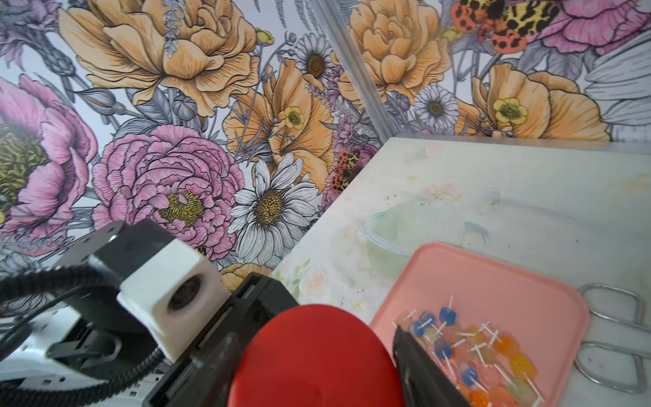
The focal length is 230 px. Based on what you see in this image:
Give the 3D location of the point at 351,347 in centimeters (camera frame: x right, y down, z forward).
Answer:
(1.3, 5.0, 9.1)

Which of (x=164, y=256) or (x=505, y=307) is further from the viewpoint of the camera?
(x=505, y=307)

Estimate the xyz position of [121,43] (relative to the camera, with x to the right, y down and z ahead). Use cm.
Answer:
(-39.4, -31.5, 45.3)

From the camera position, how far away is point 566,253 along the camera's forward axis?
30.9 centimetres

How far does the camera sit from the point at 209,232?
24.76 inches

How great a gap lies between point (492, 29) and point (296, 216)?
58.9cm

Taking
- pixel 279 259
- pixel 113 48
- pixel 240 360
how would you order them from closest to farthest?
1. pixel 240 360
2. pixel 113 48
3. pixel 279 259

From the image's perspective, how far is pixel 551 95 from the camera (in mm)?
388

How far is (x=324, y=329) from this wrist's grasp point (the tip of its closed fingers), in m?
0.005

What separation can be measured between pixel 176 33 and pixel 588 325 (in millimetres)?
809

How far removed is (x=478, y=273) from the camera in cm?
35.4

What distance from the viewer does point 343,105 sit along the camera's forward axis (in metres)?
0.696

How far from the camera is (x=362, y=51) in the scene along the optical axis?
24.31 inches

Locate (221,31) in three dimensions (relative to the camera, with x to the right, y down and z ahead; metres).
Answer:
(-0.222, -0.385, 0.517)

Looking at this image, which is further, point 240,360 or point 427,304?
point 427,304

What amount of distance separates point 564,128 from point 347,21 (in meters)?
0.519

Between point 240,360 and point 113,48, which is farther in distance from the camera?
point 113,48

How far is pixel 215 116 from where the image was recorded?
1.834 feet

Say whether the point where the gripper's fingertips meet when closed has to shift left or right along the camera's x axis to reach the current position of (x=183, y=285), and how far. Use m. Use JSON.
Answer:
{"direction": "left", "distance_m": 0.071}

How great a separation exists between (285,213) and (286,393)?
25.21 inches

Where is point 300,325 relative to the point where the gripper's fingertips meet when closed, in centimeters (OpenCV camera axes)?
(-0.9, -0.6, 0.2)

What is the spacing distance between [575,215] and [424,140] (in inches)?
14.43

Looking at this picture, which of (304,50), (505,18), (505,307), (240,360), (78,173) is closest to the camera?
(240,360)

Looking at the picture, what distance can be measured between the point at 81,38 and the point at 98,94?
0.088m

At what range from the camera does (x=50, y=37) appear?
1.348ft

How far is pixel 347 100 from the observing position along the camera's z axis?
70.0 centimetres

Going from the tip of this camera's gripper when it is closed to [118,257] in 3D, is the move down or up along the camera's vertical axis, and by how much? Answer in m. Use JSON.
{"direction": "up", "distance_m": 0.032}
